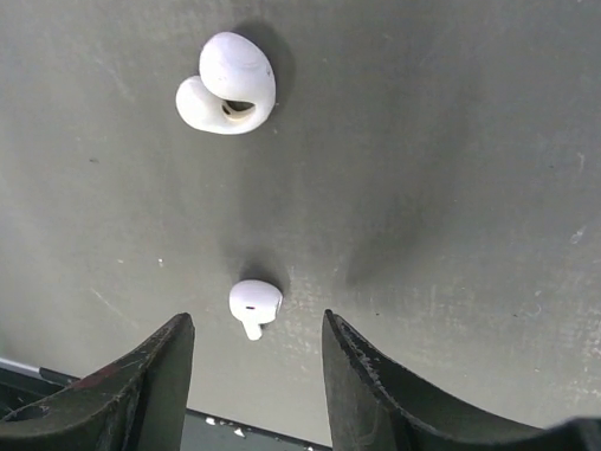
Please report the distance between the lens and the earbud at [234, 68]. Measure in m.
roughly 0.108 metres
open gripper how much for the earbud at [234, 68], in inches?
roughly 0.8 inches
